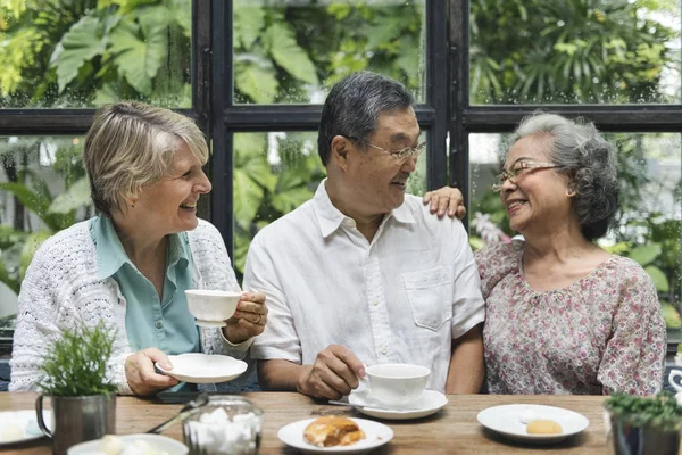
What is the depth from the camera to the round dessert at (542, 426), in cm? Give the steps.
Opposite edges: (526, 427), (561, 427)
True size across the line of sight ≈ 6.7 cm
Apparent size = 561 − 526 = 35 px
Focal length ≈ 810 px
Distance from the camera = focal length × true size / apparent size = 810 × 6.7 / 35 = 155.1 cm
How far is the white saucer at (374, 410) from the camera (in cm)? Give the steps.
Opposite edges: (349, 404), (448, 402)
True size across the line of sight ≈ 20.8 cm
Apparent size = √((448 − 349)² + (404 − 402)²) = 99 px
Distance from the camera = focal length × true size / apparent size = 810 × 20.8 / 99 = 170.2 cm
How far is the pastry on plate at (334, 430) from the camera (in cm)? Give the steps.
Opposite edges: (303, 437), (364, 432)
True size across the line of sight ≈ 11.1 cm
Apparent size = √((364 − 303)² + (437 − 432)²) = 61 px
Distance from the camera = focal length × true size / apparent size = 810 × 11.1 / 61 = 147.4 cm
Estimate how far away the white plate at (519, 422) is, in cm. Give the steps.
Opposite edges: (476, 418), (589, 425)
True size across the line of sight ≈ 22.5 cm
Apparent size = √((589 − 476)² + (425 − 418)²) = 113 px
Distance from the camera = focal length × true size / apparent size = 810 × 22.5 / 113 = 161.3 cm
